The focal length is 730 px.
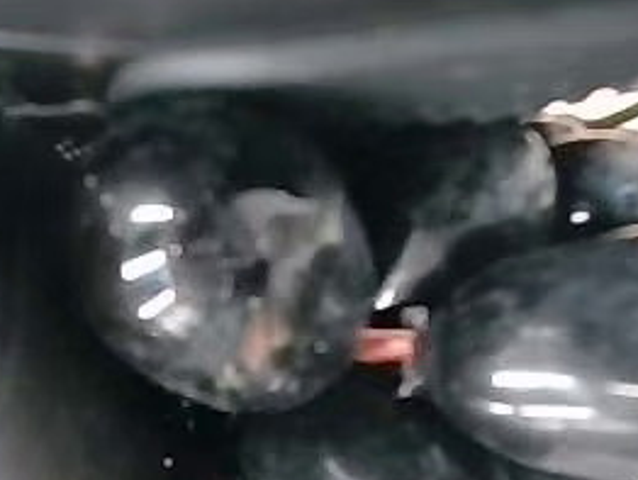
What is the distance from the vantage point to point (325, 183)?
0.066 m

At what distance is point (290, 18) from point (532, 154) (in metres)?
0.033

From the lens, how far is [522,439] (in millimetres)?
74

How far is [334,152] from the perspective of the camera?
0.077 m

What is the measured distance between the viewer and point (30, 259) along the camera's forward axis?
6.3 centimetres

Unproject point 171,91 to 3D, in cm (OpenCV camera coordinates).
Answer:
(-1.3, -1.3, 6.5)

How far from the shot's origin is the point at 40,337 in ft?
0.204

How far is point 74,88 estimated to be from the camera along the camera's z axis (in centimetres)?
6.3

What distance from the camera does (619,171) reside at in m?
0.090

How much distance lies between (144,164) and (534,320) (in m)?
0.039

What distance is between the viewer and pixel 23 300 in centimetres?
6.1

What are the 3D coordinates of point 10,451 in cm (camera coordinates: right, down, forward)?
(-2.7, 1.8, 6.0)

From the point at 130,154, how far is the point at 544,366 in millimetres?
42

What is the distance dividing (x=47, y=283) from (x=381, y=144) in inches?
1.42

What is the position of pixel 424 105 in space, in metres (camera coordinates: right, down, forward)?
(0.009, -0.011, 0.073)

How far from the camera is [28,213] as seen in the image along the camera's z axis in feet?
0.207

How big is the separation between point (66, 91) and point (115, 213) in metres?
0.011
